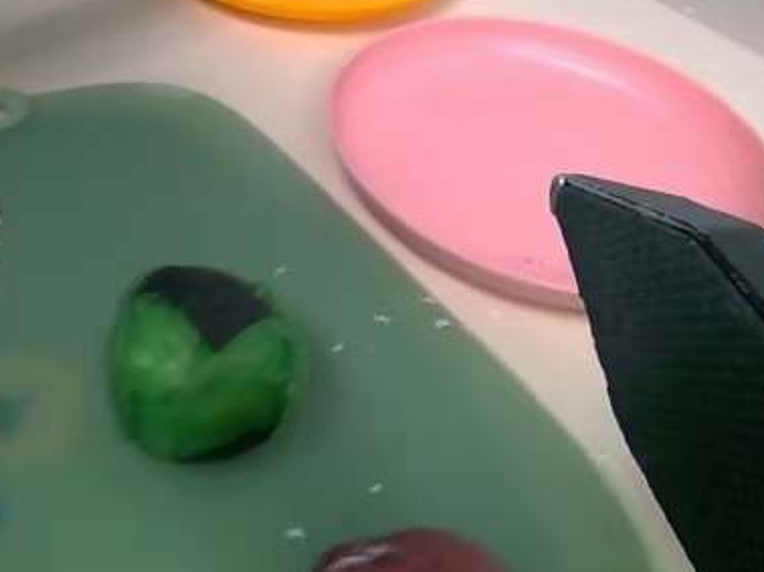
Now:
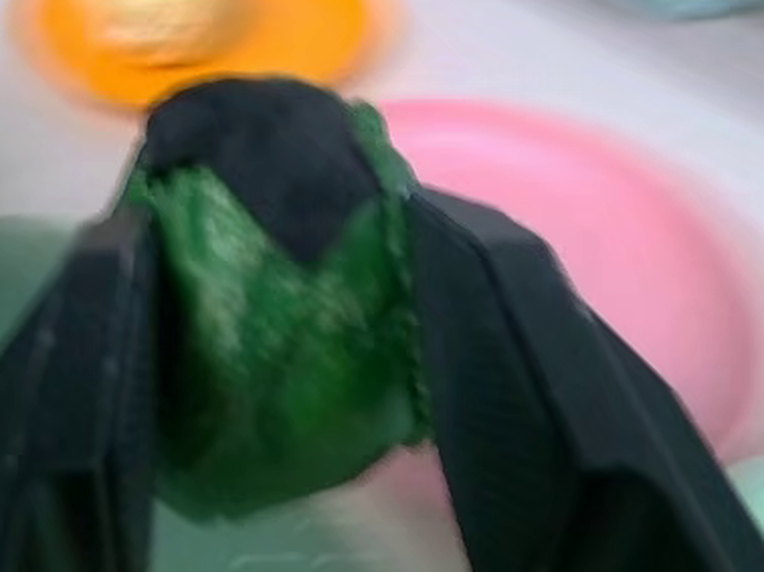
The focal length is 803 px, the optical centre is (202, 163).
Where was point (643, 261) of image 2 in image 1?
[688, 149]
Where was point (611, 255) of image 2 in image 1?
[661, 145]
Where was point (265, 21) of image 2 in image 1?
out of view
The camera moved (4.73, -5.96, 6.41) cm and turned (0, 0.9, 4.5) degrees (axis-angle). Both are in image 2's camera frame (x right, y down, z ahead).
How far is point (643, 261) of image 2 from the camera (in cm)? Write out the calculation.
In image 1: (688, 149)
Lens distortion: small
Corrected for the turn = (688, 149) rotated by (0, -0.9, -4.5) degrees = (668, 112)
Disparity in y = 112 - 261 = -149 px
Pixels from centre = 112 - 163 = -51 px
Depth = (focal length × move down - pixels from centre × move ahead) / disparity = (803 × (-5.96) - (-51) × 6.41) / (-149) = (-4785.88 - (-326.91)) / (-149) = -4458.97 / (-149) = 29.9 cm
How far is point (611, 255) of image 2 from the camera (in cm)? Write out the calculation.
In image 1: (661, 145)
Lens distortion: small
Corrected for the turn = (661, 145) rotated by (0, -0.9, -4.5) degrees = (642, 110)
Disparity in y = 110 - 255 = -145 px
Pixels from centre = 110 - 163 = -53 px
Depth = (focal length × move down - pixels from centre × move ahead) / disparity = (803 × (-5.96) - (-53) × 6.41) / (-145) = (-4785.88 - (-339.73)) / (-145) = -4446.15 / (-145) = 30.7 cm
